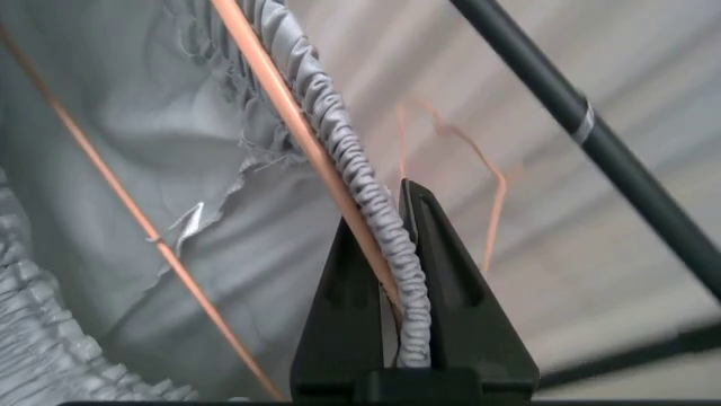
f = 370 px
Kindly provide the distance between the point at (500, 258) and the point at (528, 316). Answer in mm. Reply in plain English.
Around 192 mm.
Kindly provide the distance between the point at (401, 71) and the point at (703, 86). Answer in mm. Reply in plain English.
Around 634 mm.
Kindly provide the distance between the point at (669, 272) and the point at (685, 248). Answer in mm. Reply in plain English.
Around 732 mm.
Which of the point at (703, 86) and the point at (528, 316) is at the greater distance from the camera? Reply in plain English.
The more distant is the point at (528, 316).
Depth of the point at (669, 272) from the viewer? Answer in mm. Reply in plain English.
824 mm.
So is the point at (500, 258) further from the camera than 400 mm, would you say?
Yes
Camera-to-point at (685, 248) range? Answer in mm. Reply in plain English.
Its depth is about 273 mm.
